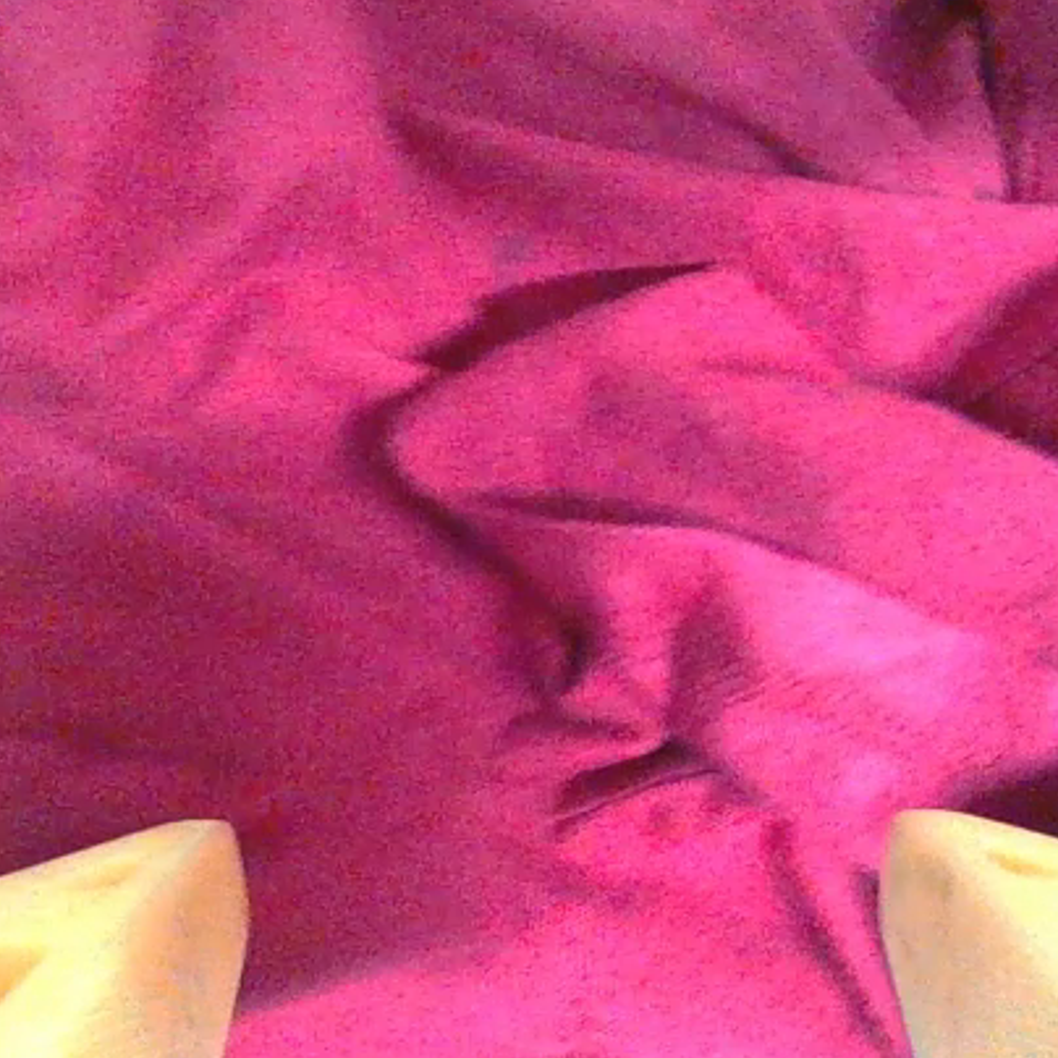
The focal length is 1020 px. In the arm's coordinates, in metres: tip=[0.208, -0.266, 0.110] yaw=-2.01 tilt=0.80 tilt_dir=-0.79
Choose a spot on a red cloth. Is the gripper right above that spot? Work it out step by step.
Red cloth: at (519, 383)
Going straight down, the gripper lands at: (419, 836)
Gap right in the picture ≈ 0.014 m
Gap up in the picture ≈ 0.071 m
Picture right, in the arm's axes = (cos(yaw), sin(yaw)) = (cos(-2.01), sin(-2.01)) = (-0.425, -0.905)
Picture up, in the arm's axes = (-sin(yaw), cos(yaw)) = (0.905, -0.425)
Move = gap right · picture right + gap up · picture up = 0.014 · (-0.425, -0.905) + 0.071 · (0.905, -0.425) = (0.058, -0.043) m
New position = tip + move = (0.208, -0.266) + (0.058, -0.043) = (0.266, -0.309) m
Distance to move = √(0.058² + (-0.043)²) = 0.072 m
Lined up (within 0.02 m)? 0.072 ≥ 0.02, so no
